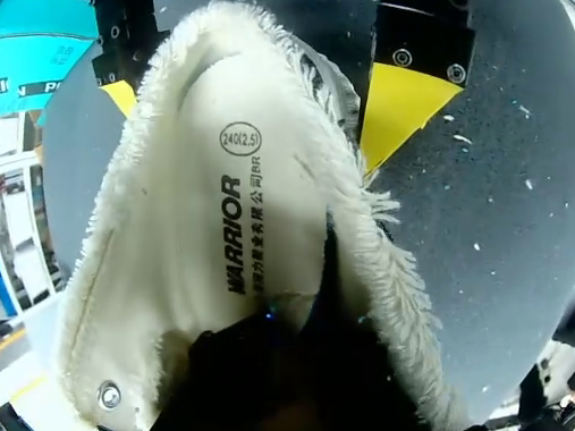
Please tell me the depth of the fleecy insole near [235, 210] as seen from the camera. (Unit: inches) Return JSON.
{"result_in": 3.4}

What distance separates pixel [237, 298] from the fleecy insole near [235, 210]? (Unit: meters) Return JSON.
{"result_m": 0.037}

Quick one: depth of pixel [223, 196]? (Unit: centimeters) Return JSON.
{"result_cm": 8.5}

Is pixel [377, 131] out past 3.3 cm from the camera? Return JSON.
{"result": true}

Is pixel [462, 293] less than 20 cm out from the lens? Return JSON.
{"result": true}

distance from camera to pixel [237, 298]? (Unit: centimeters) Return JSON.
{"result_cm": 9.4}

